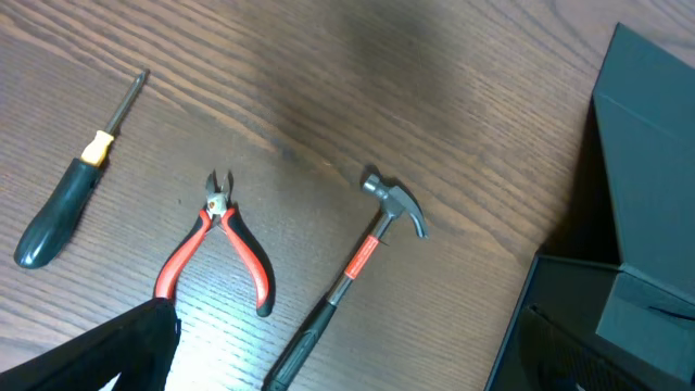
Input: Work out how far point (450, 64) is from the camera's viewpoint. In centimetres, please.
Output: around 30 cm
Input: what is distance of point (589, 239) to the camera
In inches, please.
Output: around 13 in
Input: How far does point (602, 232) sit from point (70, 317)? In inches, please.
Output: around 17 in
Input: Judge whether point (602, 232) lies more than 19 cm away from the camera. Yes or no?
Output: yes
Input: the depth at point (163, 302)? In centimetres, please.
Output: around 9 cm
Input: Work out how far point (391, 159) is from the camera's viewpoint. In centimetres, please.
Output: around 29 cm
